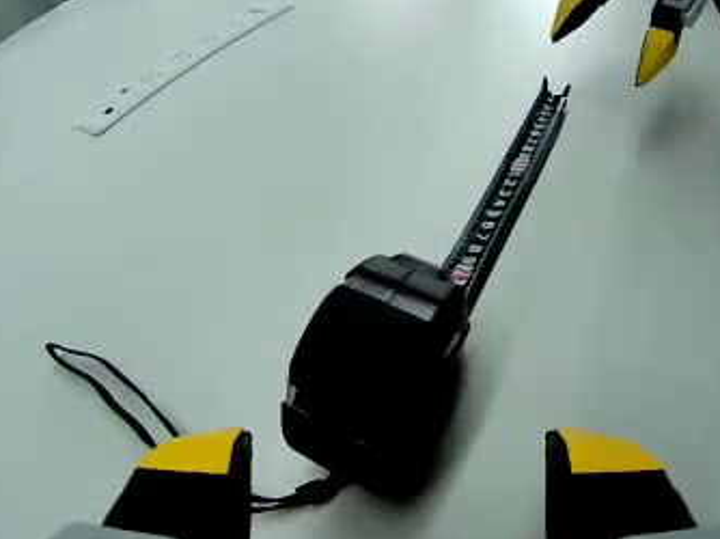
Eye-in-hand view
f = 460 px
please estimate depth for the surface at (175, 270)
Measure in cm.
The camera is 25.9 cm from the surface at (175, 270).
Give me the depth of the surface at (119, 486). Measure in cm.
The depth is 18.3 cm.
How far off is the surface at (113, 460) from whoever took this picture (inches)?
7.5 in or so.
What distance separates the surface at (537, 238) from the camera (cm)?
Close to 25.8 cm.
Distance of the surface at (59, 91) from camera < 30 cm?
no
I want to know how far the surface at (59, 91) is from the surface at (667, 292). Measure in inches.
It's about 24.3 in.
